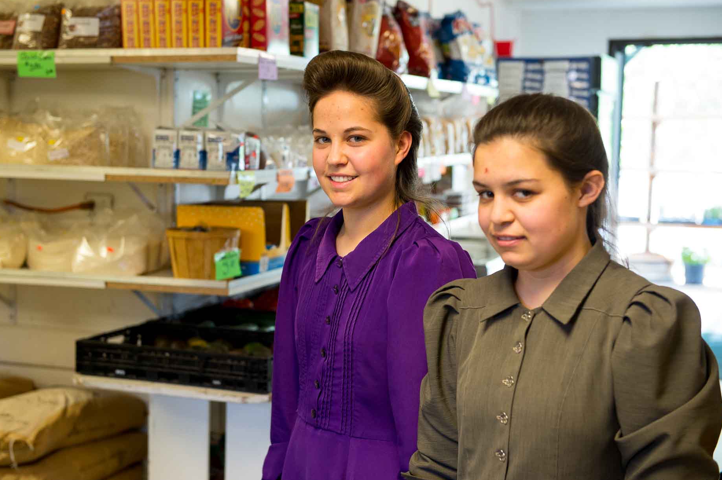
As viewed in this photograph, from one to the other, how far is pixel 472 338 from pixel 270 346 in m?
1.63

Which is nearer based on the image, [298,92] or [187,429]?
[187,429]

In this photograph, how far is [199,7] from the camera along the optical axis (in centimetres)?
270

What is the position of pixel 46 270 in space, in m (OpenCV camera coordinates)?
(-1.14, 0.11, 2.97)

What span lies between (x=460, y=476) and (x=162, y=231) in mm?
1997

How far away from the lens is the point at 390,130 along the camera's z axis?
64.2 inches

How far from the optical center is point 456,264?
5.16ft

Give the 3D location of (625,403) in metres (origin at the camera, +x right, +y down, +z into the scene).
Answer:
(0.36, 0.22, 1.11)

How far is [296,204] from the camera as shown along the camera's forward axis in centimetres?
323

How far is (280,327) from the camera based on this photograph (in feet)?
5.91

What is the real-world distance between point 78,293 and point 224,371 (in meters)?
1.05

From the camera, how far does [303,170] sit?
3.11 m

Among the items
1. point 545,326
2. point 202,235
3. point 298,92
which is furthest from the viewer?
point 298,92

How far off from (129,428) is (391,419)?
2043 mm

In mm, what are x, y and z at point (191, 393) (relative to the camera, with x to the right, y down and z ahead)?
(-550, 499, 2658)

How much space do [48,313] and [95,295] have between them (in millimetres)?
259

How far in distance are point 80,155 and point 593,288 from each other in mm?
2201

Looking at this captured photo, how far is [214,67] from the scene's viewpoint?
3.10 metres

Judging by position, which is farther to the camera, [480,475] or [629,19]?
[629,19]

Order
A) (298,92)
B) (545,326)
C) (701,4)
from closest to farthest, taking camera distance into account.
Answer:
(545,326) < (298,92) < (701,4)

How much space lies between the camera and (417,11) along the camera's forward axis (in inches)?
161

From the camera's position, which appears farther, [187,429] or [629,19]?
[629,19]

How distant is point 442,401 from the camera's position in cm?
134
